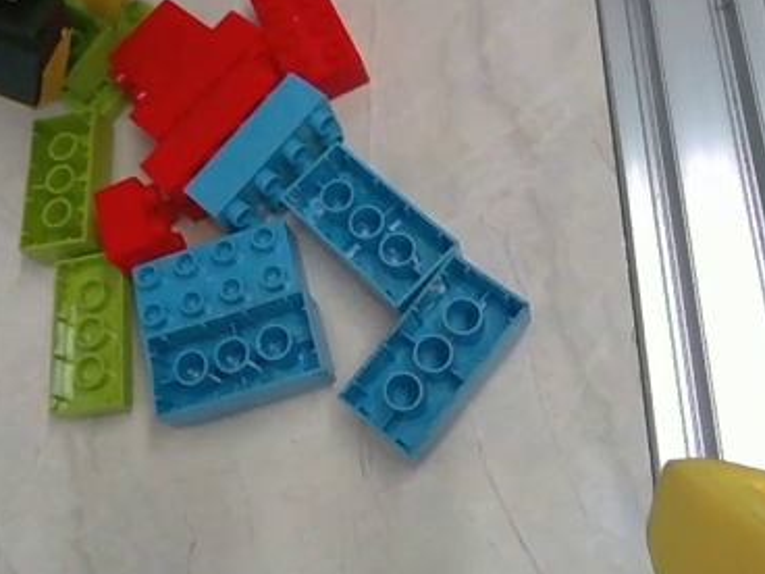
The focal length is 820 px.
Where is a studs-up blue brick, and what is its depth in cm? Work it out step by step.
Location: (294, 129)
Edge pixels: (218, 216), (326, 95)
Apparent size = sqrt((326 - 218)**2 + (216 - 95)**2) = 162 px
Physical size ~ 6.2 cm
Depth = focal length * physical size / apparent size = 820 * 6.2 / 162 = 31.4 cm
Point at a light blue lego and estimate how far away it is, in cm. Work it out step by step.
Location: (450, 340)
Edge pixels: (378, 430), (497, 283)
Apparent size = sqrt((497 - 378)**2 + (430 - 283)**2) = 189 px
Physical size ~ 6.3 cm
Depth = focal length * physical size / apparent size = 820 * 6.3 / 189 = 27.3 cm
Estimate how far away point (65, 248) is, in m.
0.336
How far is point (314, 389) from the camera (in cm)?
29.9
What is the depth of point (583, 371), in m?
0.275
